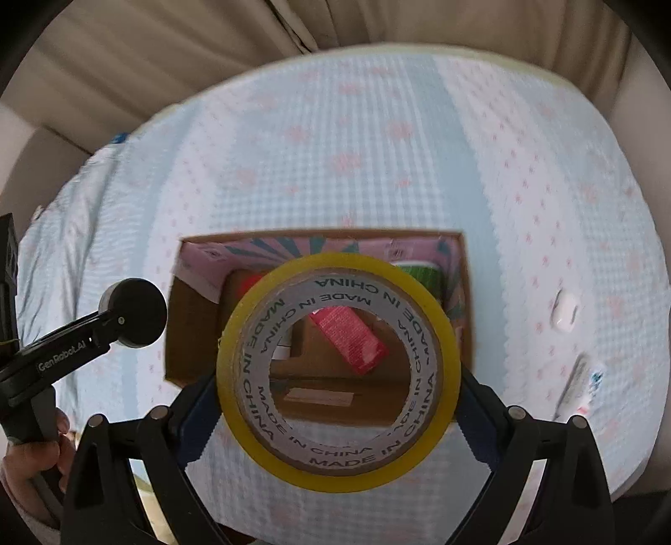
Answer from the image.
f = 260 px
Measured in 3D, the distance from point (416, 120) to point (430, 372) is forty-one centimetres.
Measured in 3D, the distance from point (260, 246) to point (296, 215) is ten centimetres.
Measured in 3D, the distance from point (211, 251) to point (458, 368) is thirty centimetres.
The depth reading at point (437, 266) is twenty-five centimetres.
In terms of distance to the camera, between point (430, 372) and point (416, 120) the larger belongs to point (416, 120).
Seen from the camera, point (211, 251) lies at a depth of twenty-nine centimetres.
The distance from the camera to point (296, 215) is thirty-five centimetres.
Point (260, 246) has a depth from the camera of twenty-seven centimetres.
